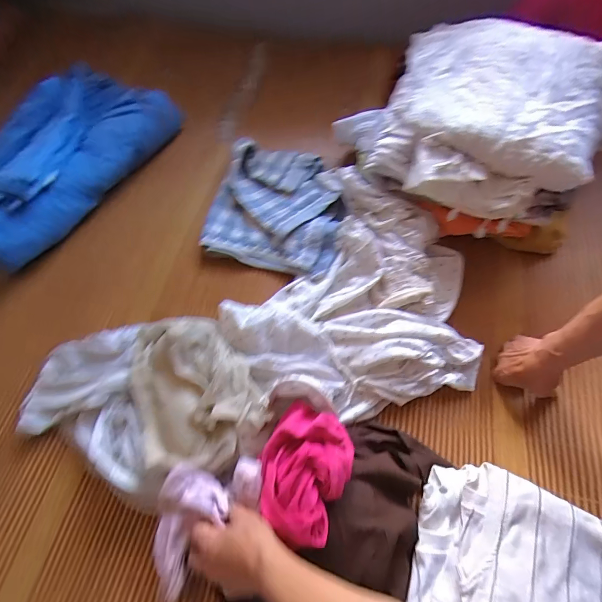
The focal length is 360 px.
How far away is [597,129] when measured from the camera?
52.9 centimetres

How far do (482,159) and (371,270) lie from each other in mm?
228

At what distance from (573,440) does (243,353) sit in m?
0.481

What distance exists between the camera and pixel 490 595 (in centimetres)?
37.9

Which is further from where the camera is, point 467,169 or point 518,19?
point 518,19

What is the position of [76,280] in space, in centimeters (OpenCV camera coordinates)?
(-43.2, -4.0, 68.8)

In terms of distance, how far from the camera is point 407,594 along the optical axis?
0.417m

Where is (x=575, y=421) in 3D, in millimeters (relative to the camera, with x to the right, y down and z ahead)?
(388, 171, 506)

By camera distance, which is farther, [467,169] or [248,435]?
[467,169]

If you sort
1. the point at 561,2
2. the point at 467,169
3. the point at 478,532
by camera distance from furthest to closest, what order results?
1. the point at 561,2
2. the point at 467,169
3. the point at 478,532

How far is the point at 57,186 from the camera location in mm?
671

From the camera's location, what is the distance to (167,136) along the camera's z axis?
2.596 feet

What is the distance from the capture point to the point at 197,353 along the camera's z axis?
0.510 meters

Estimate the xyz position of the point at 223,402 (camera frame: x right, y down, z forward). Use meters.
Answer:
(-0.103, 0.135, 0.477)

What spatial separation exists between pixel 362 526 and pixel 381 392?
0.544 ft

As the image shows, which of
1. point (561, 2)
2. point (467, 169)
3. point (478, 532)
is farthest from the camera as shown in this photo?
point (561, 2)

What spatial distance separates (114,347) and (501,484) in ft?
1.890

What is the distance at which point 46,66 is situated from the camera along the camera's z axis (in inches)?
38.35

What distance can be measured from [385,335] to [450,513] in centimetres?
23.4

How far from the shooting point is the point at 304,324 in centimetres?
54.2

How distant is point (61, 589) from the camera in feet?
1.557

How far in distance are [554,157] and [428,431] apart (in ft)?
1.384
